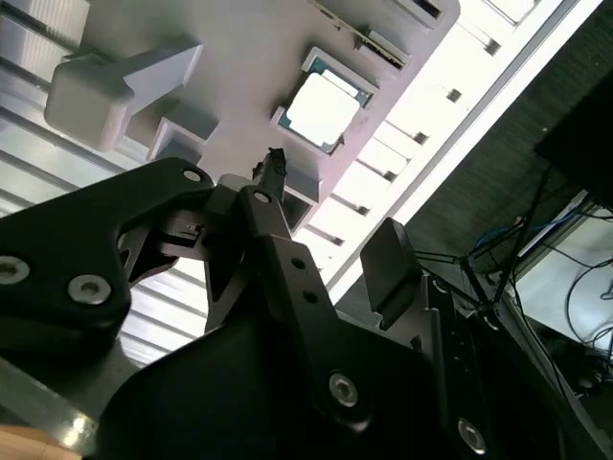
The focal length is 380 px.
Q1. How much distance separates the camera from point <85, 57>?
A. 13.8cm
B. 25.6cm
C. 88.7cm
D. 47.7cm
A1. B

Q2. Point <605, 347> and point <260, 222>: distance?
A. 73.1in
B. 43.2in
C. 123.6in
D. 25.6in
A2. A

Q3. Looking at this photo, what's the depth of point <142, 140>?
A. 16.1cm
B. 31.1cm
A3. B

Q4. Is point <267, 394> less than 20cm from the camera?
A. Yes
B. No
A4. A

